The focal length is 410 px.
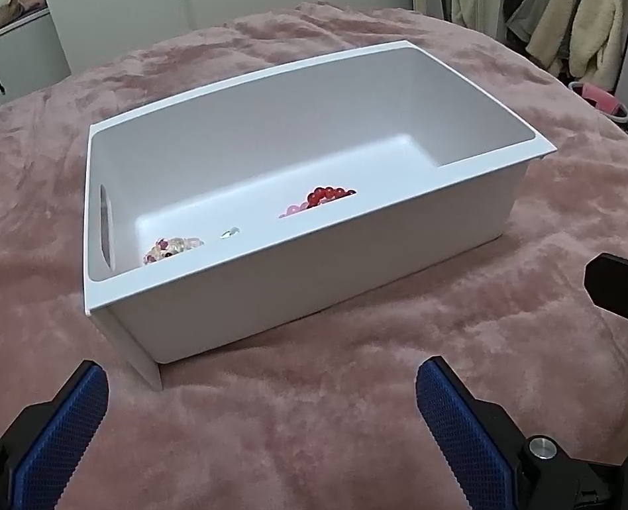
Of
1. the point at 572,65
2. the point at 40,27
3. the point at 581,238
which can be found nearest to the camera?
the point at 581,238

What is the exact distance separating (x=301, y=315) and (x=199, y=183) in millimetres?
156

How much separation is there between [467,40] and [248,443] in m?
0.58

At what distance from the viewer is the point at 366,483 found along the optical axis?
0.20 metres

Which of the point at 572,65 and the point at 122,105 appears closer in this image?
the point at 122,105

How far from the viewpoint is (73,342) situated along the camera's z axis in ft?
0.80

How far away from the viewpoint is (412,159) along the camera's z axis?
1.227ft

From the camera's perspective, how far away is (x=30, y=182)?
362 mm

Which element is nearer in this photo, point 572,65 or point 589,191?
point 589,191

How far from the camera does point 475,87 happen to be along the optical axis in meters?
0.27

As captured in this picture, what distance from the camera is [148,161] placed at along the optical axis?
30.5 cm

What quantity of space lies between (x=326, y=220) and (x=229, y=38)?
0.51 m

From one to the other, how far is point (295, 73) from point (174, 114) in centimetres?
10.2

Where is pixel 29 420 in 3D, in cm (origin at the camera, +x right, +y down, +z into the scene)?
(-6.0, 3.7, 6.7)

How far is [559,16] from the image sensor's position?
1.24m

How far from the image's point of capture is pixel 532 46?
1.39 meters

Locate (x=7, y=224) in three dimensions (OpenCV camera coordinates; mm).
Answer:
(-301, -30, 319)
